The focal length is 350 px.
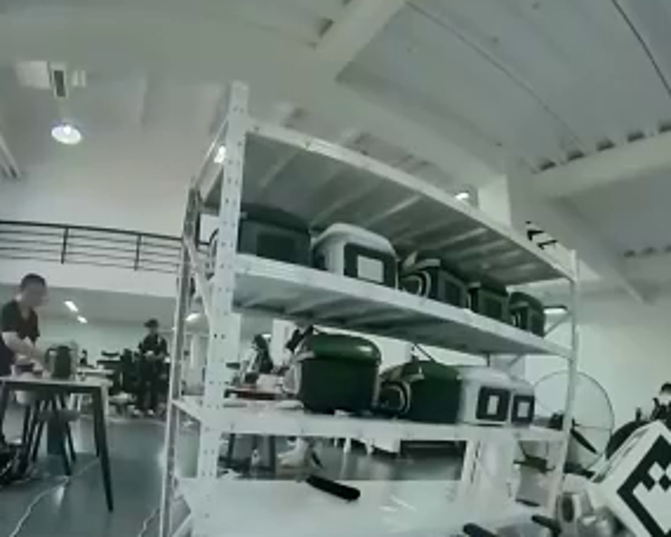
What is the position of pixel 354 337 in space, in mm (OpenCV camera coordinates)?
(68, 228, 1229)

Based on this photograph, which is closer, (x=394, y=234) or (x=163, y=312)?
(x=394, y=234)

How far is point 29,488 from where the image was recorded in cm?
125.6

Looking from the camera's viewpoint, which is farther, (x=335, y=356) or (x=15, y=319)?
(x=15, y=319)

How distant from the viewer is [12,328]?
1794 mm

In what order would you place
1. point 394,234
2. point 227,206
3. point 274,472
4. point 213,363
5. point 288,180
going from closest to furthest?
point 213,363 < point 227,206 < point 288,180 < point 394,234 < point 274,472

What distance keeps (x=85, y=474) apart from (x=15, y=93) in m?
5.796

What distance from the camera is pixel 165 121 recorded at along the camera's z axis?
19.193ft

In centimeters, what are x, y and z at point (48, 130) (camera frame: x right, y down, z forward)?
(-466.5, -289.7, 519.4)

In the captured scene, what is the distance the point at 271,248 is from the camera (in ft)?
3.650

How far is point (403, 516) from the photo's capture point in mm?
1168

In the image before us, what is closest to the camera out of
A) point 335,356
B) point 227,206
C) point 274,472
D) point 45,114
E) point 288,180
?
point 227,206

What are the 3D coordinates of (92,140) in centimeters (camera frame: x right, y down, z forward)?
(-421.4, -276.4, 591.7)

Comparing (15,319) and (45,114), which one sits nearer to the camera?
(15,319)

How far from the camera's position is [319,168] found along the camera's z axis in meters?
1.238

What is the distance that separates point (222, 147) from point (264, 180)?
0.201 metres

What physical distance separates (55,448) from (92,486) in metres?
0.832

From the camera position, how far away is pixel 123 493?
1.590m

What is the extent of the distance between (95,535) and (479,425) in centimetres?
181.4

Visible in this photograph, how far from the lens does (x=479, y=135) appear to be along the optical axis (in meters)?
2.581

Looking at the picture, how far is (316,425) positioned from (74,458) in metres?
2.416

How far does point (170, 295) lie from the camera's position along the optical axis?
19.638ft

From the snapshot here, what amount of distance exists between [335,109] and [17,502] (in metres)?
2.798
